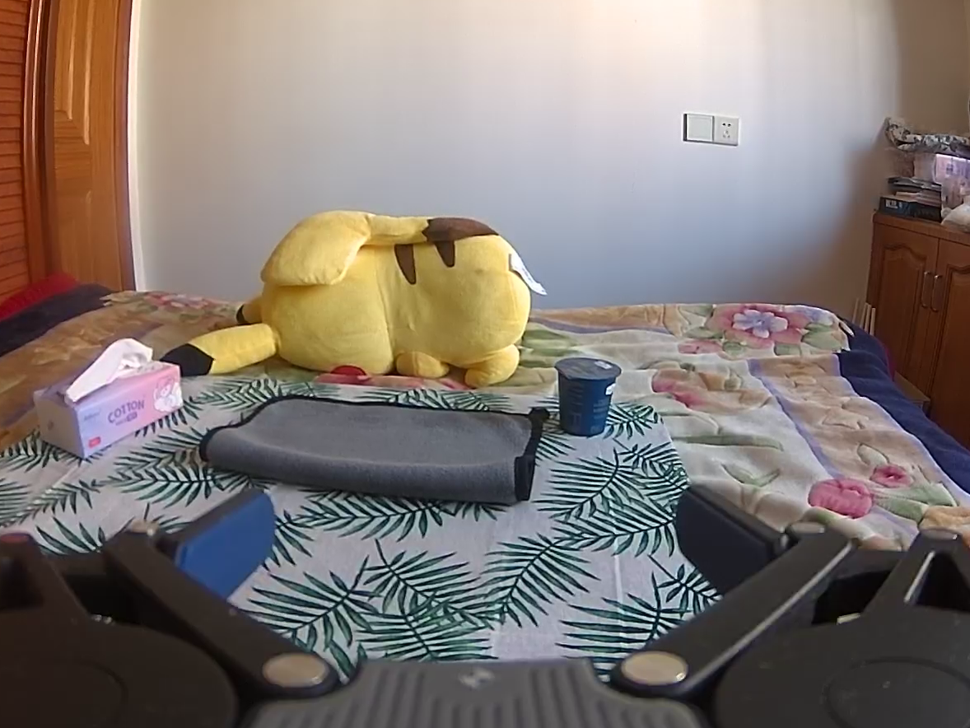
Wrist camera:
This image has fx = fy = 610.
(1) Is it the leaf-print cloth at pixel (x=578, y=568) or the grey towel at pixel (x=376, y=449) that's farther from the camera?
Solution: grey towel
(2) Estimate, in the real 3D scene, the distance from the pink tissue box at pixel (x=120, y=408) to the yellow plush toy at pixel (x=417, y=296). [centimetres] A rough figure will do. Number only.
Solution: 41
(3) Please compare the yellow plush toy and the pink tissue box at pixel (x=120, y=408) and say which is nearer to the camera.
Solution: pink tissue box
